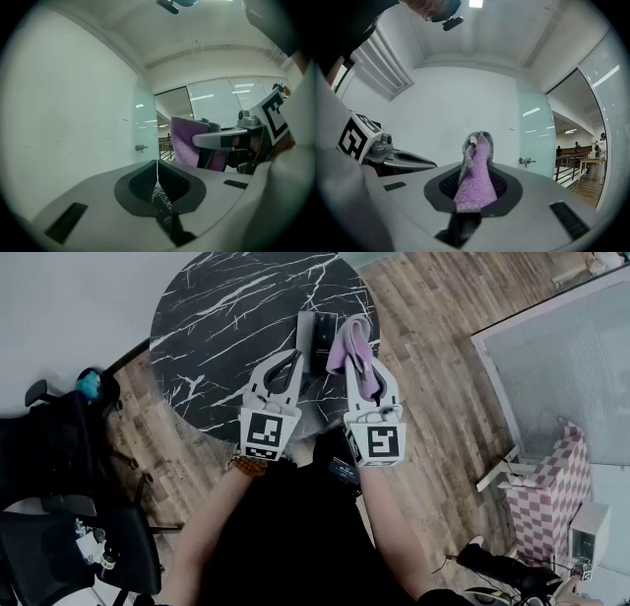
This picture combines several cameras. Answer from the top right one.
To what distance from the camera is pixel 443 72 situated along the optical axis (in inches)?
48.22

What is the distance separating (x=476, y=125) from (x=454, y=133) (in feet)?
1.01

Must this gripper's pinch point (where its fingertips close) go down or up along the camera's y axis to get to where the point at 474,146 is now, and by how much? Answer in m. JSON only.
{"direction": "up", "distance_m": 0.025}

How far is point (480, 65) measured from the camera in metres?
1.43

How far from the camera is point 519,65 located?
5.212ft

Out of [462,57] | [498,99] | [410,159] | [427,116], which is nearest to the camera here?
[410,159]

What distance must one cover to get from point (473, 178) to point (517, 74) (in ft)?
6.96

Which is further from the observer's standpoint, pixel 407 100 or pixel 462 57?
pixel 462 57

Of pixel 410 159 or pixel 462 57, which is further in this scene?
pixel 462 57

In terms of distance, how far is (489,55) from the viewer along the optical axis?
156.1 cm

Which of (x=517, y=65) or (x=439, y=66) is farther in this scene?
(x=517, y=65)

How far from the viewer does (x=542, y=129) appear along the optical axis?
3.294 feet

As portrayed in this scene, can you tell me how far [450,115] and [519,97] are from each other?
3.923 ft

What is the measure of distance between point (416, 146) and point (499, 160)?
1.16m

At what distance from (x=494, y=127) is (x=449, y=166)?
0.97 metres

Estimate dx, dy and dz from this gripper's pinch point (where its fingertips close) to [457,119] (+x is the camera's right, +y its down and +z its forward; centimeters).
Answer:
(-21.7, -12.7, 90.4)

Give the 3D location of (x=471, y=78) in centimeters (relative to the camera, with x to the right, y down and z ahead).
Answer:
(-4.4, -83.1, 119.9)

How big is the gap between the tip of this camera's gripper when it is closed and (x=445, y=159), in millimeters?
917

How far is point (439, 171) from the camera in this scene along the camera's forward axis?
6.8cm

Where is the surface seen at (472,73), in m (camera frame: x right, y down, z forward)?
(-0.018, -0.969, 1.234)

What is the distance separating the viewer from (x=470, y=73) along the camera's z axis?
1.23 m

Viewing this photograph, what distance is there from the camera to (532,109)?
3.579 ft

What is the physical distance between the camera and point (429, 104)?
1053 millimetres

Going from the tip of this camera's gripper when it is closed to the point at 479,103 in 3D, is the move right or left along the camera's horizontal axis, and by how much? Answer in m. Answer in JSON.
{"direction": "right", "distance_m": 0.095}

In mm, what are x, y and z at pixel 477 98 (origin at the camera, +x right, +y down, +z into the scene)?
(53, -397, 1098)

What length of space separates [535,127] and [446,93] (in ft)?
5.09

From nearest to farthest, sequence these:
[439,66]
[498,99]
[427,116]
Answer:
[427,116] < [498,99] < [439,66]
